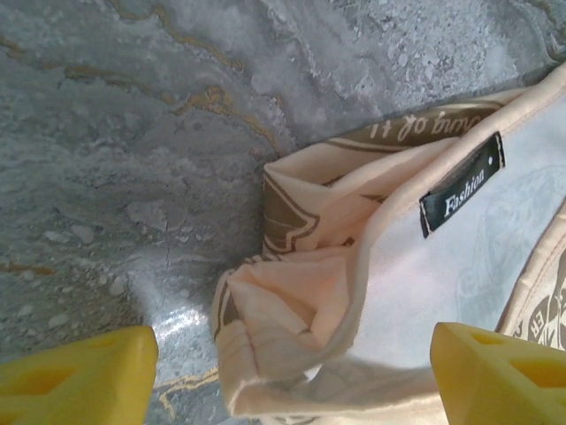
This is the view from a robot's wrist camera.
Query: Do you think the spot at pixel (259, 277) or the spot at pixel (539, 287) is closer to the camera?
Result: The spot at pixel (259, 277)
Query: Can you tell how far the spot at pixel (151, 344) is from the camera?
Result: About 9.1 centimeters
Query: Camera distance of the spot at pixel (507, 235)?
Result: About 14.2 centimeters
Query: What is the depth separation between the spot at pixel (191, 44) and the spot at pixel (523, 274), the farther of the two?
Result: About 7.0 centimeters
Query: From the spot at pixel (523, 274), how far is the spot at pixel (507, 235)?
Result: About 2.4 centimeters
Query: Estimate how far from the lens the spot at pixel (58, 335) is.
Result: About 8.8 centimeters
